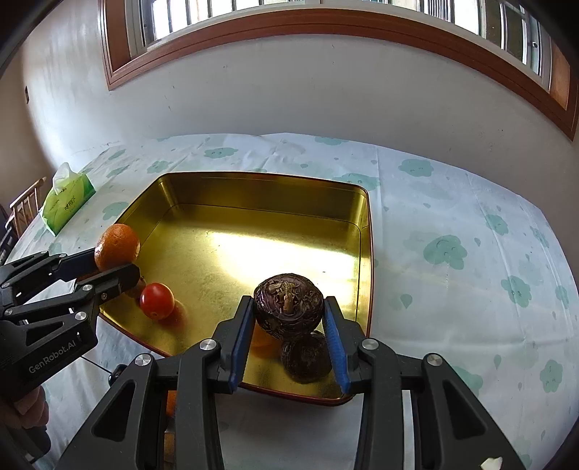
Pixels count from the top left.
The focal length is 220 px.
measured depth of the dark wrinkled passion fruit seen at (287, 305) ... 10.6 cm
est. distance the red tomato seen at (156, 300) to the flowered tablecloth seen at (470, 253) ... 31.9 cm
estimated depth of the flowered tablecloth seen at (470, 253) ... 19.5 cm
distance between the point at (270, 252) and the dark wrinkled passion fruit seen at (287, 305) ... 10.7 cm
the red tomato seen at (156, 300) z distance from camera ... 14.9 cm
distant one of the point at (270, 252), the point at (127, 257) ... the point at (270, 252)
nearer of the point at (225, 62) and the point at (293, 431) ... the point at (293, 431)
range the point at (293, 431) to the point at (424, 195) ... 30.9 cm
